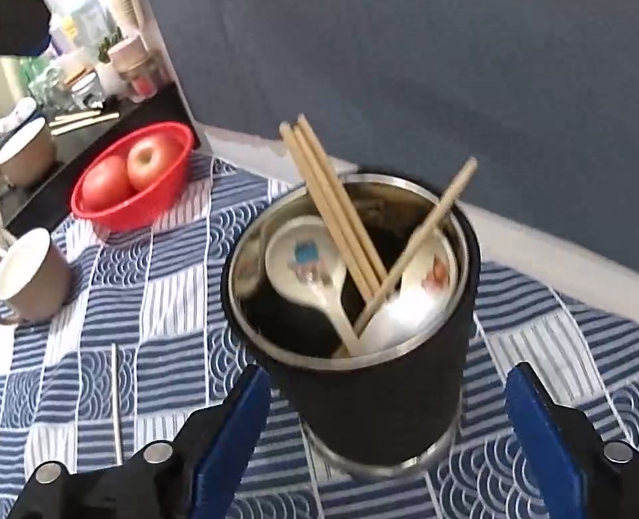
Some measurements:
Input: Estimate depth: the spot at (623, 25). Measure in cm. Number only.
Output: 16.2
Input: Which of these two is further from the camera: the spot at (485, 185), the spot at (349, 168)?
Output: spot at (349, 168)
Input: Depth check: is the spot at (249, 422) in front of the spot at (87, 447) from the camera's point of view?
Output: yes
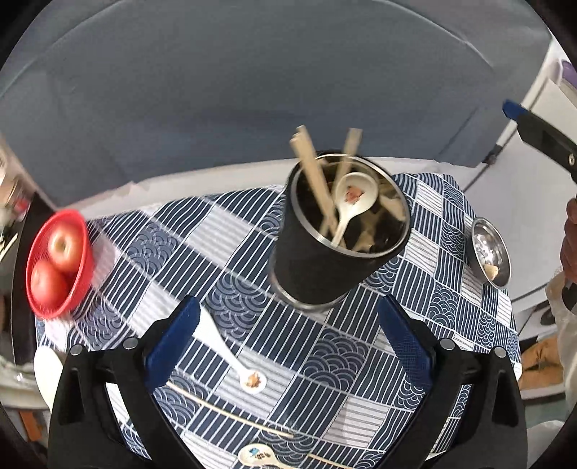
Input: Estimate depth: the spot at (282, 423). Measure in cm. Number only.
Output: 21.0
Input: Which of these two is further from the camera: the spot at (406, 157), the spot at (206, 218)?
Output: spot at (406, 157)
Input: Depth check: is the spot at (175, 126) in front of the spot at (447, 259) from the camera's point of view?
Output: yes
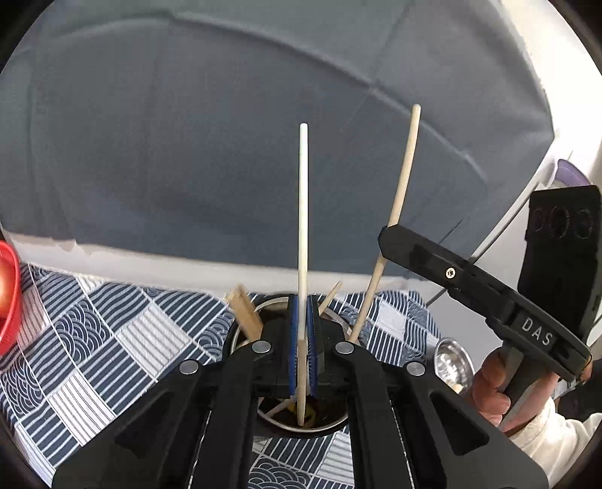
Input: Estimate depth: the spot at (113, 266). Measure in cm. Number only.
Output: 25.2
Input: Which of these two is further from the camera: the spot at (365, 251), the spot at (413, 263)?
Output: spot at (365, 251)
Input: Depth check: is the spot at (194, 100) in front of the spot at (456, 141) from the camera's point of view?
Output: yes
